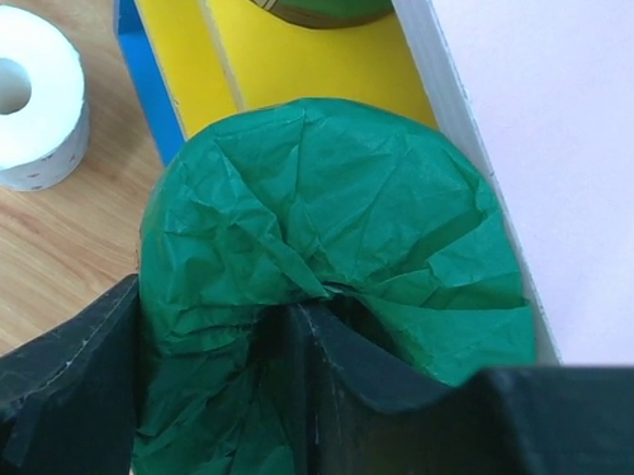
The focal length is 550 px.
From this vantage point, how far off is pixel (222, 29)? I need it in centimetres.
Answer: About 24 cm.
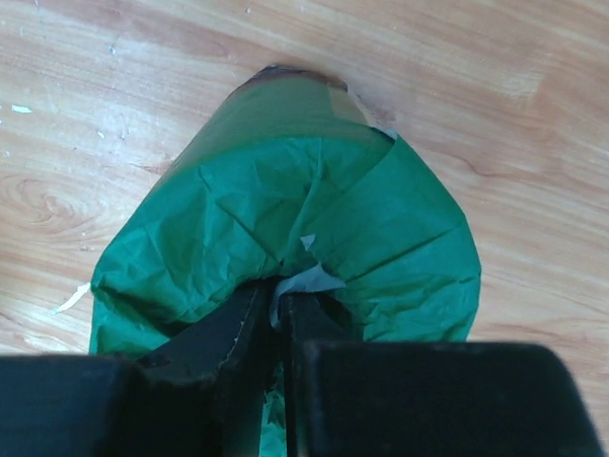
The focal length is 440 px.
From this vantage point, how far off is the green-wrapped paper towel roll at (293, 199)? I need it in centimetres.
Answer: About 11 cm.
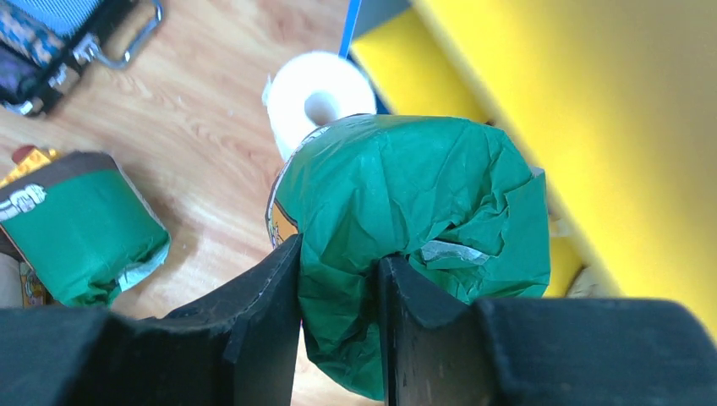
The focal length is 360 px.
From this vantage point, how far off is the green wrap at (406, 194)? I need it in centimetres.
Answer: About 12 cm.
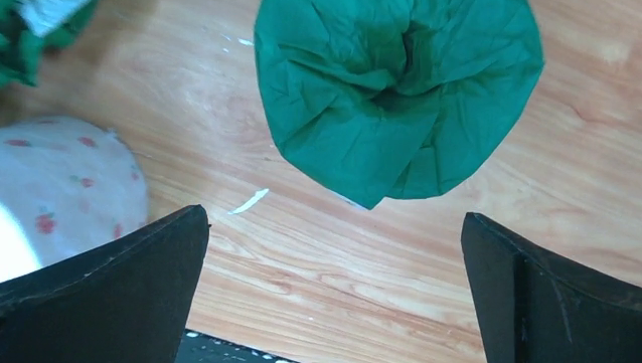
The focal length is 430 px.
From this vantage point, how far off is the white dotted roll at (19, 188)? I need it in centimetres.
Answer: About 20 cm.
